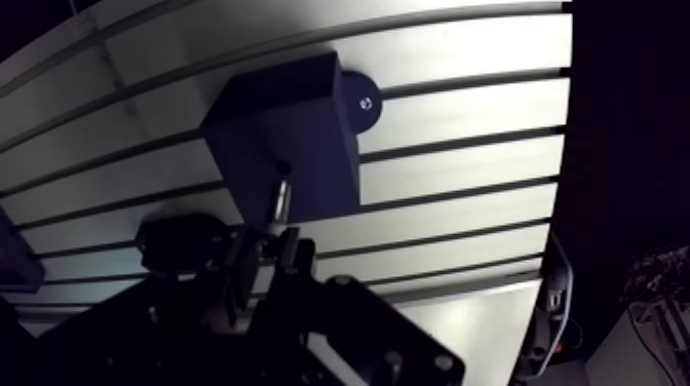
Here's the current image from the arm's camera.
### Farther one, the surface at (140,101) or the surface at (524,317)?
the surface at (524,317)

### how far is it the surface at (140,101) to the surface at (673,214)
around 2.375 m

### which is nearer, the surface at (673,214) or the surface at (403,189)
the surface at (403,189)

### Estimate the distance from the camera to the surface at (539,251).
around 0.365 m

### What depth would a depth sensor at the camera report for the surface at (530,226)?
around 0.344 m

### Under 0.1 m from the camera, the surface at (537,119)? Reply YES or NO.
NO

